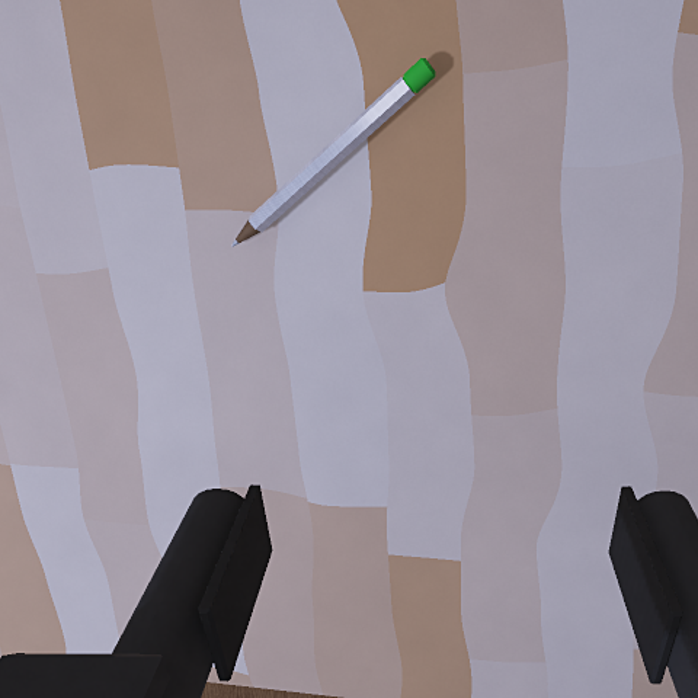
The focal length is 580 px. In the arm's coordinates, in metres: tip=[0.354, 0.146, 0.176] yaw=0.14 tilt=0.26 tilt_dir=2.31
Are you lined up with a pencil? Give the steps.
Pencil: at (339, 149)
Spot straight below the gripper: (483, 359)
Error right in the picture ≈ -0.051 m
Error up in the picture ≈ 0.076 m
Picture right, in the arm's axes = (cos(yaw), sin(yaw)) = (cos(0.14), sin(0.14)) = (0.990, 0.140)
Picture up, in the arm's axes = (-sin(yaw), cos(yaw)) = (-0.140, 0.990)
Move = error right × picture right + error up × picture up = -0.051 × (0.990, 0.140) + 0.076 × (-0.140, 0.990) = (-0.061, 0.068) m
Target = tip + move = (0.354, 0.146) + (-0.061, 0.068) = (0.293, 0.214) m
Distance to move = √((-0.061)² + 0.068²) = 0.091 m
Lined up (within 0.02 m)? 0.091 ≥ 0.02, so no
